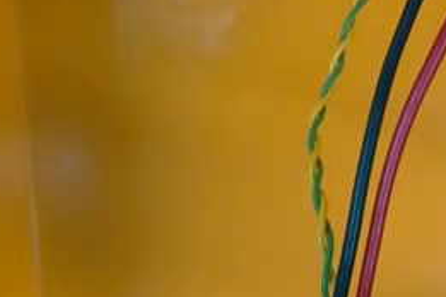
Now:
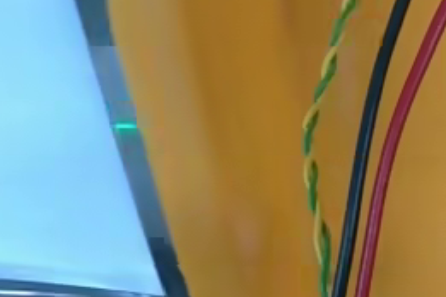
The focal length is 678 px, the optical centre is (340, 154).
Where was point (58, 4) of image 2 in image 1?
out of view
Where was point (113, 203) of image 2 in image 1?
out of view
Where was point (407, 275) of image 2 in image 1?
[136, 209]
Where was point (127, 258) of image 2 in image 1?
out of view
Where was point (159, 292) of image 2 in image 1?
out of view
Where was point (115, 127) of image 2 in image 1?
out of view
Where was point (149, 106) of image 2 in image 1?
out of view
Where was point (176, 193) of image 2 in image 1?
out of view
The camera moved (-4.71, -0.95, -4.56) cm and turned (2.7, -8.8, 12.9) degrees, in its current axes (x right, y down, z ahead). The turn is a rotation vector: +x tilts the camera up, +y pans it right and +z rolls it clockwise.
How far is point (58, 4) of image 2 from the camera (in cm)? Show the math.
Same point in image 1: out of view, so can't triangulate
Depth: about 21.4 cm
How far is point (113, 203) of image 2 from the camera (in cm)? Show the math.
Same point in image 1: out of view, so can't triangulate
Depth: about 25.1 cm
